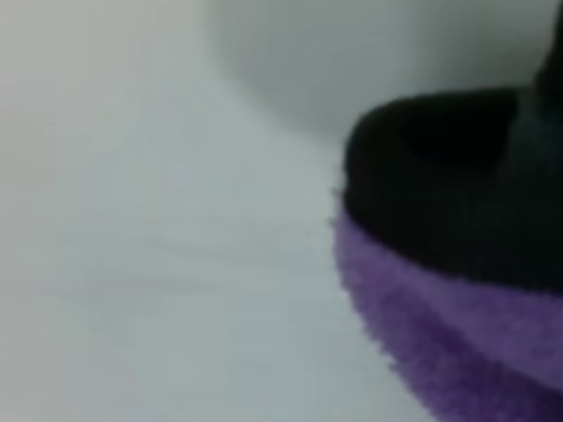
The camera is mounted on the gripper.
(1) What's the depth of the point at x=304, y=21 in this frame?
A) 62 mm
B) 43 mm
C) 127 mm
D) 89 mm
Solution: C)
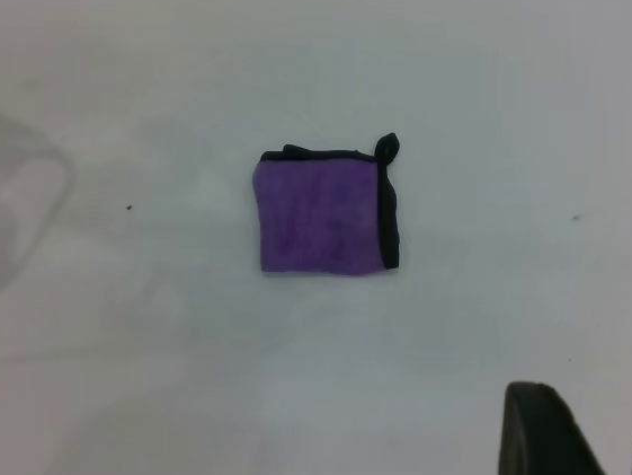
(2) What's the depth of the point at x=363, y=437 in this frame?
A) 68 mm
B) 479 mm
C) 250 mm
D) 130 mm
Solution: B)
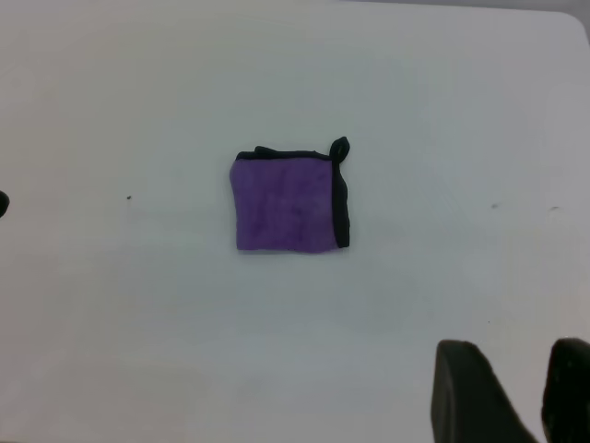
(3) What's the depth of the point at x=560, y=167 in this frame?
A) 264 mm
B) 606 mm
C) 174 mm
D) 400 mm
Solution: B)
